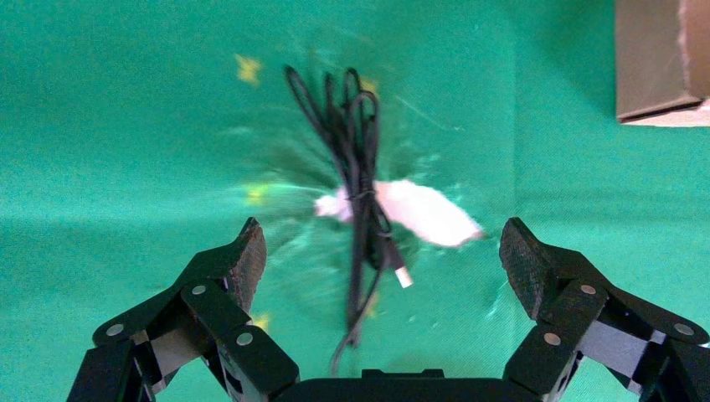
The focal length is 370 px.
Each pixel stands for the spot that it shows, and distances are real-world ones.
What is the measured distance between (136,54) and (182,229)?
0.093 m

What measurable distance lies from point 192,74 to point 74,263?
113 mm

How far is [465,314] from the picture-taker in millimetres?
222

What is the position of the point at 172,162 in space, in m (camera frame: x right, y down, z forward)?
(-0.097, -0.022, 0.191)

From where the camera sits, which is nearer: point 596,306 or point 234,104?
point 596,306

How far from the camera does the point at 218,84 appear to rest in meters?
0.194

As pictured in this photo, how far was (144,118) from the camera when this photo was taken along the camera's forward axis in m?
0.188

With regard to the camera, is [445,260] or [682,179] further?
[682,179]

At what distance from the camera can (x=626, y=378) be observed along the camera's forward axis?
0.096m

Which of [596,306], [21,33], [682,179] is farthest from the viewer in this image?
[682,179]

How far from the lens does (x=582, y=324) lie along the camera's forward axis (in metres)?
0.084

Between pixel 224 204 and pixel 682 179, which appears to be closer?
pixel 224 204

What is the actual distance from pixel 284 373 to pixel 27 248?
0.601ft

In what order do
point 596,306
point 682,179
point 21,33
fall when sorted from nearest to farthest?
point 596,306 → point 21,33 → point 682,179

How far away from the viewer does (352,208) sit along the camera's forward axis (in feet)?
0.670

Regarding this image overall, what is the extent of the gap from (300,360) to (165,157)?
13.2 cm

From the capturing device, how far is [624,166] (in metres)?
0.241

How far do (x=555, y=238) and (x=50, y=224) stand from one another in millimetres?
284

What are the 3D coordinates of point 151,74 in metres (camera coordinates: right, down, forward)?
(-0.107, -0.068, 0.188)

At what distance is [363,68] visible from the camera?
0.208 m

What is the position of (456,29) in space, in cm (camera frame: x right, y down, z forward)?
(5.9, -10.5, 21.8)

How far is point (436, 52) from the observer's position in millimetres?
215

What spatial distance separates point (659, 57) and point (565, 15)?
0.194 feet
